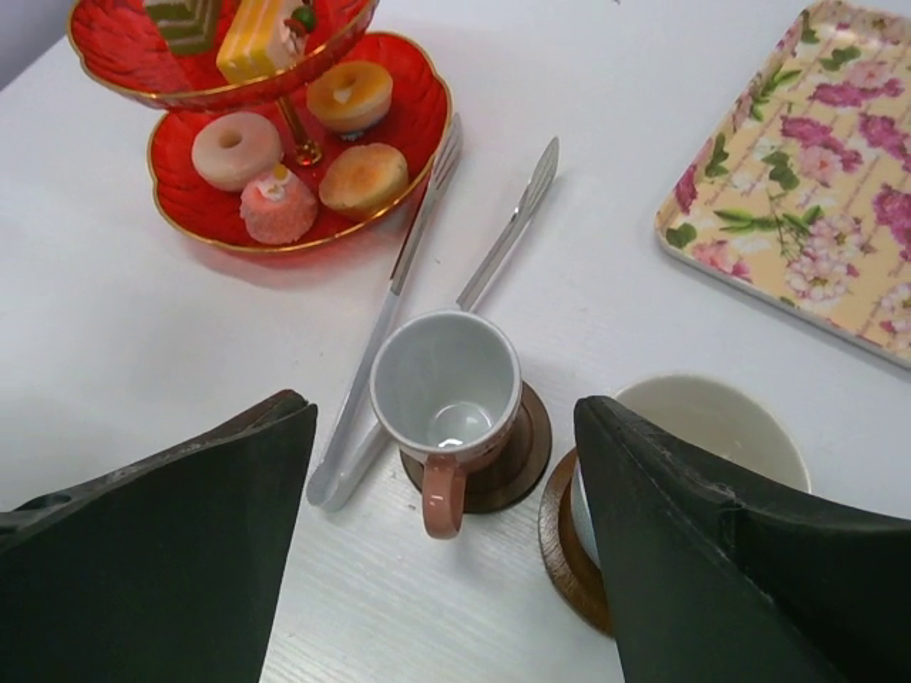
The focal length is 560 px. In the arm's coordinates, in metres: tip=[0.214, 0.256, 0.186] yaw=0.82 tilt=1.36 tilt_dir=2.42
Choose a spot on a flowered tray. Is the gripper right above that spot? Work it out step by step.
Flowered tray: pixel (789, 207)
Spot straight below the gripper: (484, 525)
Error right in the picture ≈ 0.212 m
Error up in the picture ≈ 0.205 m
Picture right, in the arm's axes = (cos(yaw), sin(yaw)) = (cos(0.82), sin(0.82)) = (0.682, 0.731)
Picture up, in the arm's axes = (-sin(yaw), cos(yaw)) = (-0.731, 0.682)
Move = error right × picture right + error up × picture up = 0.212 × (0.682, 0.731) + 0.205 × (-0.731, 0.682) = (-0.005, 0.295) m
Goal = tip + move = (0.214, 0.256) + (-0.005, 0.295) = (0.209, 0.551) m
Distance to move = √((-0.005)² + 0.295²) = 0.295 m
Lined up (within 0.02 m)? 0.295 ≥ 0.02, so no
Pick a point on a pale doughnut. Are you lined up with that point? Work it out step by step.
Pale doughnut: pixel (238, 145)
Spot straight below the gripper: (484, 525)
Error right in the picture ≈ -0.181 m
Error up in the picture ≈ 0.273 m
Picture right, in the arm's axes = (cos(yaw), sin(yaw)) = (cos(0.82), sin(0.82)) = (0.682, 0.731)
Picture up, in the arm's axes = (-sin(yaw), cos(yaw)) = (-0.731, 0.682)
Move = error right × picture right + error up × picture up = -0.181 × (0.682, 0.731) + 0.273 × (-0.731, 0.682) = (-0.323, 0.054) m
Goal = tip + move = (0.214, 0.256) + (-0.323, 0.054) = (-0.109, 0.310) m
Distance to move = √((-0.323)² + 0.054²) = 0.327 m
Lined up (within 0.02 m)? 0.327 ≥ 0.02, so no
